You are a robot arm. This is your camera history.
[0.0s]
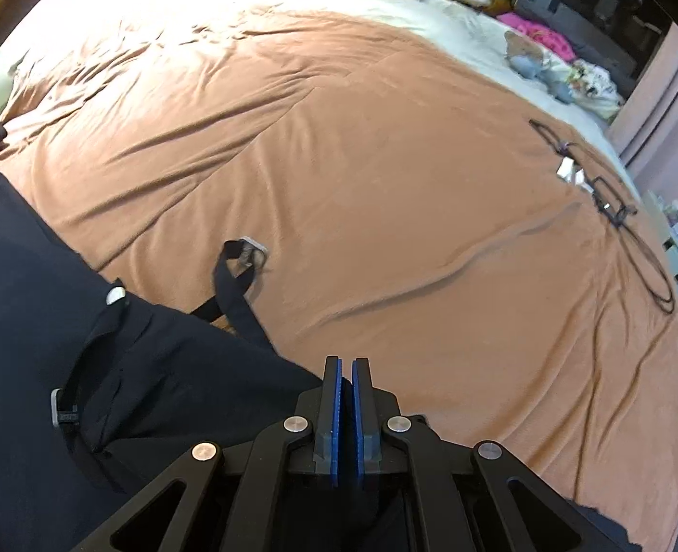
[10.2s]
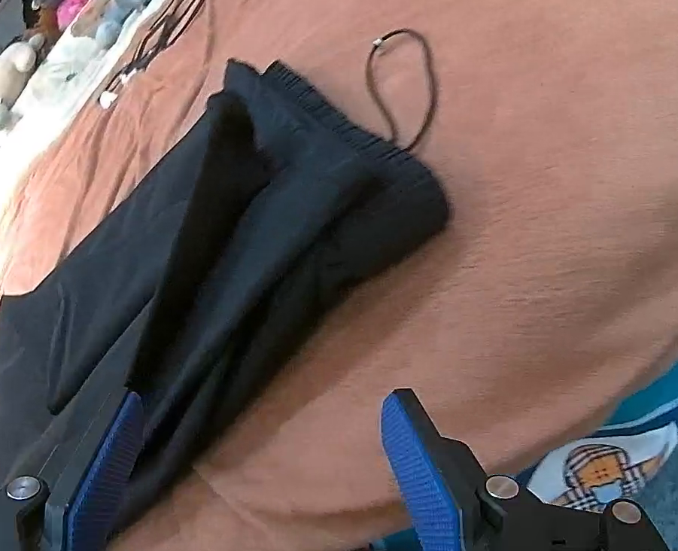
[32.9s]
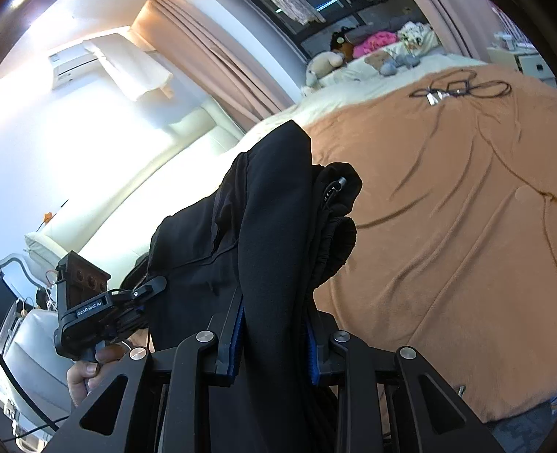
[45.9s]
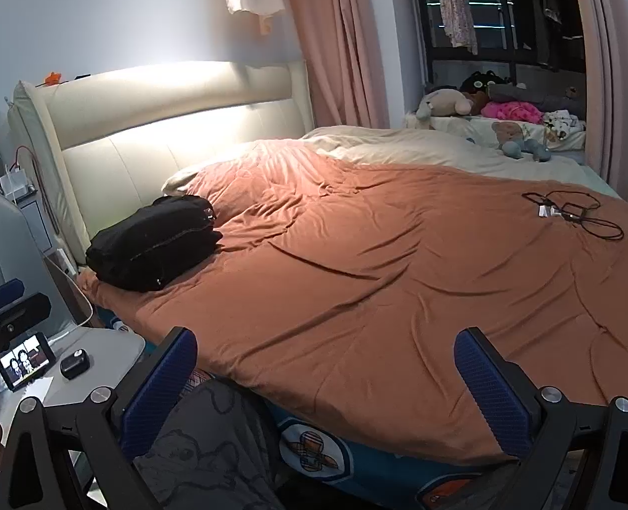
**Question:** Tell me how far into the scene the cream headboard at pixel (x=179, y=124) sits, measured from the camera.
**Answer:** around 1125 mm

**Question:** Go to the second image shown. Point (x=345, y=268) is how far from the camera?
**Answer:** around 184 mm

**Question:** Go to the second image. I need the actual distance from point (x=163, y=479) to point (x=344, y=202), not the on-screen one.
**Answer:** around 141 mm

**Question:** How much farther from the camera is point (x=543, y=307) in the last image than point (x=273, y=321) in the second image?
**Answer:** 199 mm

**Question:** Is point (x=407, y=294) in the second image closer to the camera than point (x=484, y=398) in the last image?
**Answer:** no

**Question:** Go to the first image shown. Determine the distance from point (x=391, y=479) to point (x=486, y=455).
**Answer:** around 25 mm

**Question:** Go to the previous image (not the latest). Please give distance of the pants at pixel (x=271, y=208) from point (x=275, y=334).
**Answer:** around 52 mm

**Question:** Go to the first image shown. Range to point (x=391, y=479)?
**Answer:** around 64 mm

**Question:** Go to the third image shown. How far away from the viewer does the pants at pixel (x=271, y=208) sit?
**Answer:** around 102 mm

